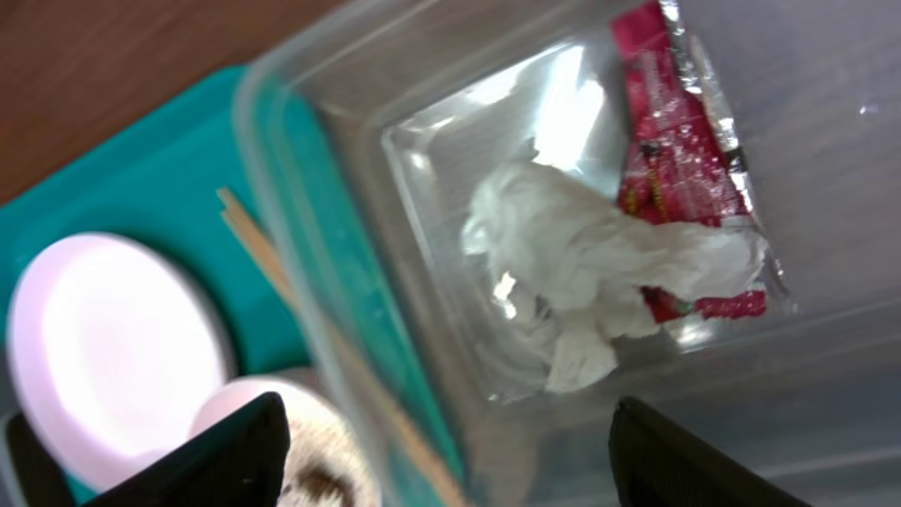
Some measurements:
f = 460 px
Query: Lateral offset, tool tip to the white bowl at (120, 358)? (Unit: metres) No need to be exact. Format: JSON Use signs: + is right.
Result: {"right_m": -0.23}
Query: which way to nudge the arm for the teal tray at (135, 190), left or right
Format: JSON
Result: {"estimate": "left"}
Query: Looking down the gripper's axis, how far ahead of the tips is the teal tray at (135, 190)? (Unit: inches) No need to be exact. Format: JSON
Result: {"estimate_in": 8}
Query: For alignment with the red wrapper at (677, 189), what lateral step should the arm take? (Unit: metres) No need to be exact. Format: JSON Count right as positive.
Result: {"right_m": 0.09}
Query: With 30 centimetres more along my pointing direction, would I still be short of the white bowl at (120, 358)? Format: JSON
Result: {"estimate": false}
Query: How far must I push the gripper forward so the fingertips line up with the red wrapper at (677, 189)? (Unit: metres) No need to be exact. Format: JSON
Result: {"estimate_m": 0.11}
